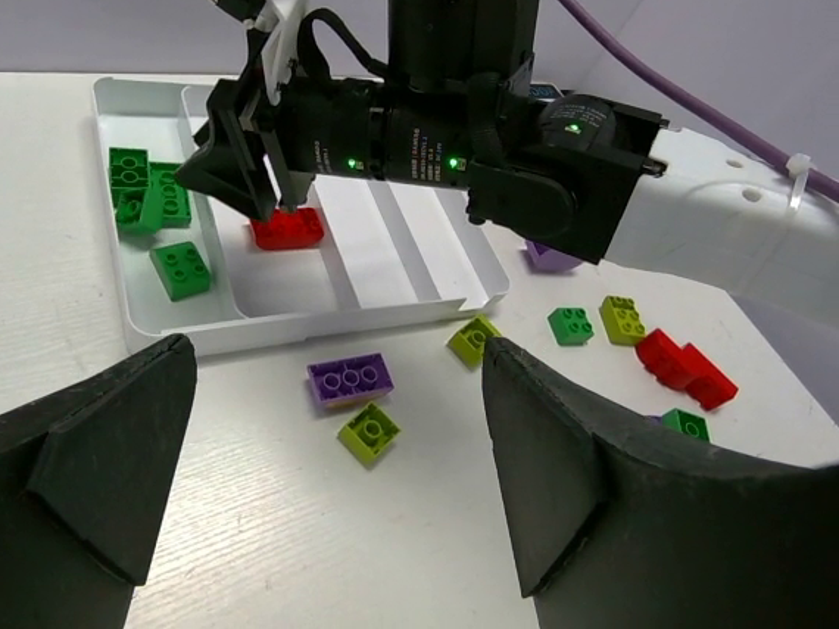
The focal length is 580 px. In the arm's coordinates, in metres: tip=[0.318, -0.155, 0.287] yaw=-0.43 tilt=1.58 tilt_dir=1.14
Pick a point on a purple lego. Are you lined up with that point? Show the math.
Purple lego: at (353, 380)
Spot straight below the gripper: (196, 584)
Gap right in the picture ≈ 0.091 m
Gap up in the picture ≈ 0.146 m
Picture right, in the arm's axes = (cos(yaw), sin(yaw)) = (cos(-0.43), sin(-0.43)) = (0.909, -0.417)
Picture up, in the arm's axes = (-sin(yaw), cos(yaw)) = (0.417, 0.909)
Move = gap right · picture right + gap up · picture up = 0.091 · (0.909, -0.417) + 0.146 · (0.417, 0.909) = (0.144, 0.095) m
Goal = tip + move = (0.318, -0.155) + (0.144, 0.095) = (0.462, -0.060) m
Length of the move = √(0.144² + 0.095²) = 0.173 m
Lined up (within 0.02 m)? 0.173 ≥ 0.02, so no
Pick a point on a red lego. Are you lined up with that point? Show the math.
Red lego: at (290, 230)
Spot straight below the gripper: (196, 584)
Gap right in the picture ≈ 0.027 m
Gap up in the picture ≈ 0.277 m
Picture right, in the arm's axes = (cos(yaw), sin(yaw)) = (cos(-0.43), sin(-0.43)) = (0.909, -0.417)
Picture up, in the arm's axes = (-sin(yaw), cos(yaw)) = (0.417, 0.909)
Move = gap right · picture right + gap up · picture up = 0.027 · (0.909, -0.417) + 0.277 · (0.417, 0.909) = (0.140, 0.241) m
Goal = tip + move = (0.318, -0.155) + (0.140, 0.241) = (0.458, 0.086) m
Length of the move = √(0.140² + 0.241²) = 0.279 m
Lined up (within 0.02 m)? 0.279 ≥ 0.02, so no
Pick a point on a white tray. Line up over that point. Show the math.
White tray: at (402, 259)
Spot straight below the gripper: (196, 584)
Gap right in the picture ≈ 0.141 m
Gap up in the picture ≈ 0.291 m
Picture right, in the arm's axes = (cos(yaw), sin(yaw)) = (cos(-0.43), sin(-0.43)) = (0.909, -0.417)
Picture up, in the arm's axes = (-sin(yaw), cos(yaw)) = (0.417, 0.909)
Move = gap right · picture right + gap up · picture up = 0.141 · (0.909, -0.417) + 0.291 · (0.417, 0.909) = (0.250, 0.206) m
Goal = tip + move = (0.318, -0.155) + (0.250, 0.206) = (0.568, 0.051) m
Length of the move = √(0.250² + 0.206²) = 0.324 m
Lined up to begin with (within 0.02 m)? 0.324 ≥ 0.02, so no
